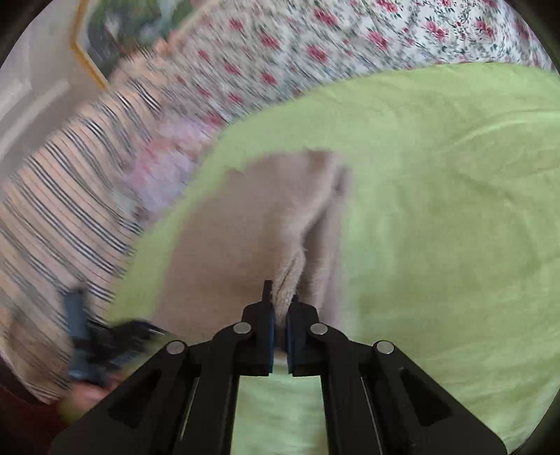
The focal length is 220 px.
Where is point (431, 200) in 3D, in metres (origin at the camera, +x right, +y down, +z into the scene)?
(0.168, -0.034, 0.192)

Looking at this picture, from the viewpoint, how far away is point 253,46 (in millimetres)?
377

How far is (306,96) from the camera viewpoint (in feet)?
1.463

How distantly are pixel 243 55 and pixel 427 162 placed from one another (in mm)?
492

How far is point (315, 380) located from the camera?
0.146 metres

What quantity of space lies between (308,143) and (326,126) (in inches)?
1.99

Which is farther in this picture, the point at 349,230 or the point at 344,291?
the point at 349,230

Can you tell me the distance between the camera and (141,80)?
527 millimetres

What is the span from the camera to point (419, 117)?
258 millimetres

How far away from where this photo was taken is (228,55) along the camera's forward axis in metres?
0.418

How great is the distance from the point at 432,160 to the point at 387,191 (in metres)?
0.087

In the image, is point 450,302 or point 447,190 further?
point 447,190

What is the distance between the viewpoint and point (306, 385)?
5.70 inches

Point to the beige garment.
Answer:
[244, 238]

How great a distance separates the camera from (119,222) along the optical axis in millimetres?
543

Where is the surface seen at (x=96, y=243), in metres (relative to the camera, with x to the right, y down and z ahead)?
(-0.519, 0.032, 0.456)

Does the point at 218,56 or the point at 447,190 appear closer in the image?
the point at 447,190

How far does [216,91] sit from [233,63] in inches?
4.67
